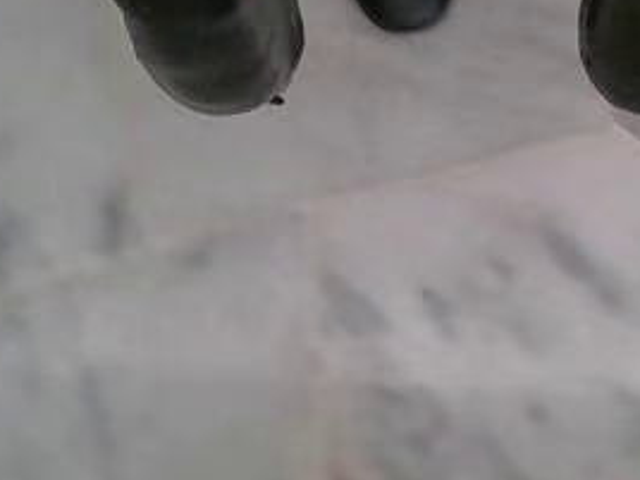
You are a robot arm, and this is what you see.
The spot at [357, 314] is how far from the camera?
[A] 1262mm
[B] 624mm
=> B
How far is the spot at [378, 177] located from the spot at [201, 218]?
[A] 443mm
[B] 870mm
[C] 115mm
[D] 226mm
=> C
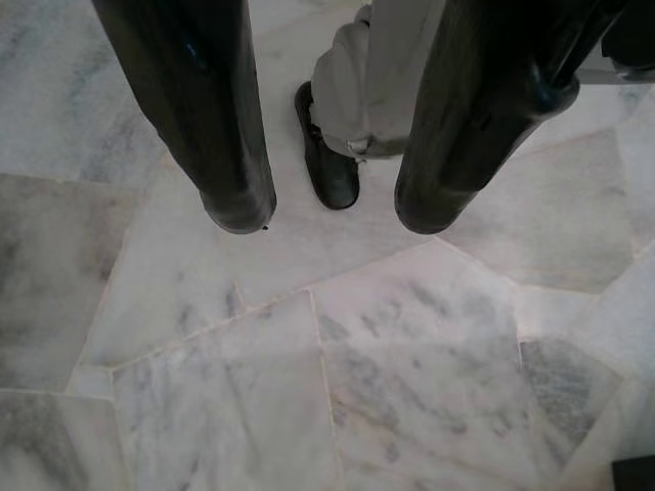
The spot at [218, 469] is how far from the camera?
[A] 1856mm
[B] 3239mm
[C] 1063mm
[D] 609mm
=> D
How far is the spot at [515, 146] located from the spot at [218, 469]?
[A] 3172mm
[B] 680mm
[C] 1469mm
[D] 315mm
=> B
